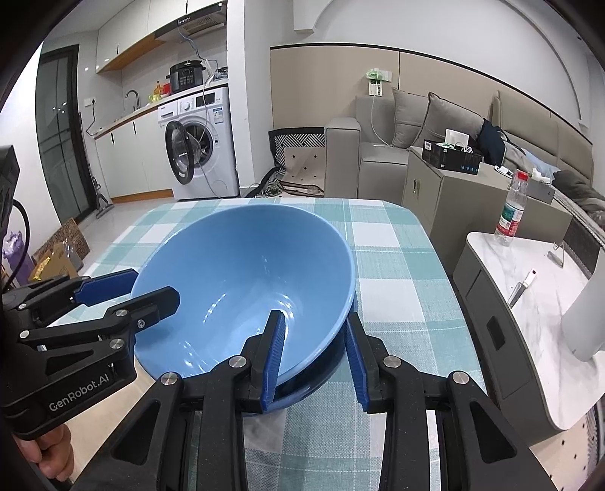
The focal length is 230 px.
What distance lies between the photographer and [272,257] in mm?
213

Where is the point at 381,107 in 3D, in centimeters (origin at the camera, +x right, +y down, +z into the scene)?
(50.8, -115.2, 139.4)

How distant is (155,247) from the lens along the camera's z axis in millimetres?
379

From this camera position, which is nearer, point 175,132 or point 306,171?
point 175,132

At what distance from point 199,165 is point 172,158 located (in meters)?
0.227

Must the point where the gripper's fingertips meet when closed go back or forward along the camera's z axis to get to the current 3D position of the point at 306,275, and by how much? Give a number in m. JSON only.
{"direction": "forward", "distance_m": 0.066}

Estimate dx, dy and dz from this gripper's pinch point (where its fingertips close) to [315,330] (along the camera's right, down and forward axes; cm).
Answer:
(0.1, 1.6, 3.9)

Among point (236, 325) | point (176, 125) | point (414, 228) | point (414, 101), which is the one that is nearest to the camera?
point (236, 325)

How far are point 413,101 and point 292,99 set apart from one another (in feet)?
3.186

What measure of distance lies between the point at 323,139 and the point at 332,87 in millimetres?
470

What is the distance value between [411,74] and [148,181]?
2486 mm

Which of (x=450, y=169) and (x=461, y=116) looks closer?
(x=450, y=169)

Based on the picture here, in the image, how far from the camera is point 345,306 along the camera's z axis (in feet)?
0.392

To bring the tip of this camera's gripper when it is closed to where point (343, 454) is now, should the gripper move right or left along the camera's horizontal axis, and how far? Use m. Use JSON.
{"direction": "right", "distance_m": 0.024}

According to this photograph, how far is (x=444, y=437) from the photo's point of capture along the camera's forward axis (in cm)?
5.0

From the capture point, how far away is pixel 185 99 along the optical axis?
112.5cm

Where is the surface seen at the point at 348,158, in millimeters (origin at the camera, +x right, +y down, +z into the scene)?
(187, -547, 1138)

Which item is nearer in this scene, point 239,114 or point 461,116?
point 461,116

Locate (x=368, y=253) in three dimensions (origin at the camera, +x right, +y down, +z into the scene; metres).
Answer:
(0.085, -0.012, 0.350)

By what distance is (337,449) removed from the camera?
0.475ft

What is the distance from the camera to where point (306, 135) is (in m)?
1.759

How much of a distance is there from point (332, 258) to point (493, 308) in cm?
47.5

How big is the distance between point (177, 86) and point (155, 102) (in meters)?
0.235

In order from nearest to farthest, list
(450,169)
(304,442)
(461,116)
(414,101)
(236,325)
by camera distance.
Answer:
(304,442)
(236,325)
(450,169)
(461,116)
(414,101)

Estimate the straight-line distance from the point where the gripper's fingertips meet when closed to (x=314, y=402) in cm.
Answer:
10.5

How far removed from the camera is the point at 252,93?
1.231 metres

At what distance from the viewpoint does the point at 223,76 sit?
1130 mm
